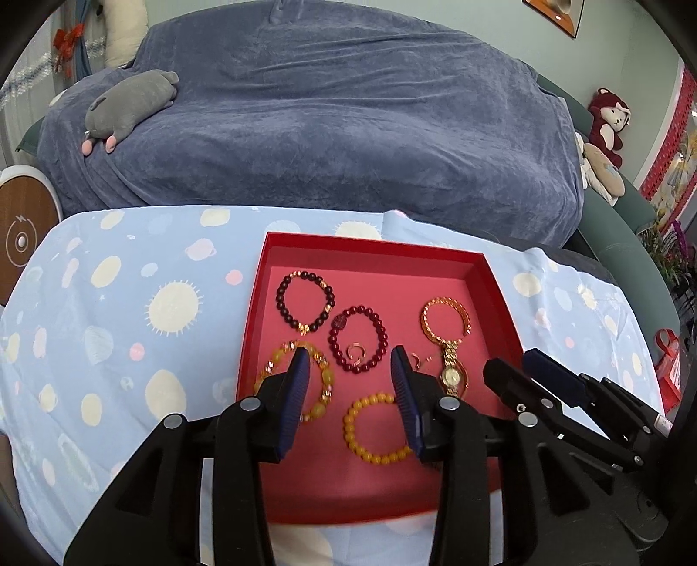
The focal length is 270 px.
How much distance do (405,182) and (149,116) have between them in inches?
38.64

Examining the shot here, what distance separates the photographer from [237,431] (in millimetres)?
63

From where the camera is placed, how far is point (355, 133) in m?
0.683

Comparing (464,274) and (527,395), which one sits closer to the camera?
(527,395)

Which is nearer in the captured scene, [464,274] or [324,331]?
[324,331]

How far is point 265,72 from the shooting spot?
2.540 ft

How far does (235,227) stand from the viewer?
0.318m

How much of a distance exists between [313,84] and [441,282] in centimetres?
93.8

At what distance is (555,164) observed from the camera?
0.860 m

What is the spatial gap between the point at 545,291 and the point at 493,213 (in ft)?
1.950

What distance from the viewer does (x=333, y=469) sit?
0.561 ft

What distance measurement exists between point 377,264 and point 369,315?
0.060 m

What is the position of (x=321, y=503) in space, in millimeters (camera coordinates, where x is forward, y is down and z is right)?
(151, 167, -21)

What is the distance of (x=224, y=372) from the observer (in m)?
0.206

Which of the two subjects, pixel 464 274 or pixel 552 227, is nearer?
pixel 464 274

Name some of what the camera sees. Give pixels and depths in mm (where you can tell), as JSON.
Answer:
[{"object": "red tray", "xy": [374, 245], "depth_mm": 268}, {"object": "gold chain bracelet", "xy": [444, 320]}, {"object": "blue-grey throw", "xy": [349, 131], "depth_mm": 681}, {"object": "grey plush toy", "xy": [130, 104]}]

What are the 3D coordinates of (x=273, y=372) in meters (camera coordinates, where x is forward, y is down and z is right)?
(0.212, 0.076, -0.064)

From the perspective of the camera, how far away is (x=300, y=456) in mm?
174
